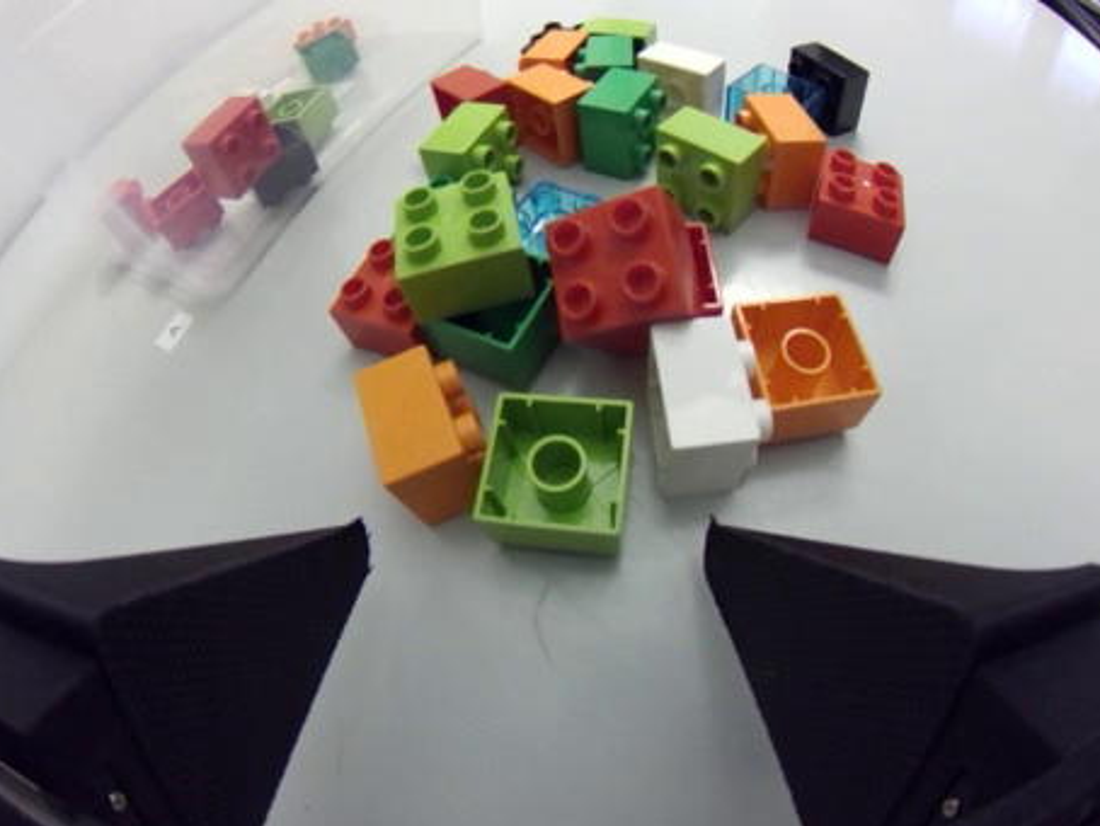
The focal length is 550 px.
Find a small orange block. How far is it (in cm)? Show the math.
Pixel: (420, 413)
Edge pixels: (373, 452), (477, 417)
Apparent span = √((477 − 373)² + (452 − 417)²) = 110 px
Actual span ≈ 2.4 cm
Depth = focal length × actual span / apparent span = 550 × 2.4 / 110 = 12.0 cm
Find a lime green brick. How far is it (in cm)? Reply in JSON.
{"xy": [553, 468], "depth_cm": 12.9}
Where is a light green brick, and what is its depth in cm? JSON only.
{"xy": [473, 141], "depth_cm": 16.9}
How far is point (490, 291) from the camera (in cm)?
13.6
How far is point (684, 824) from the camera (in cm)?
9.2
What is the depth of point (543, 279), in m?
0.148
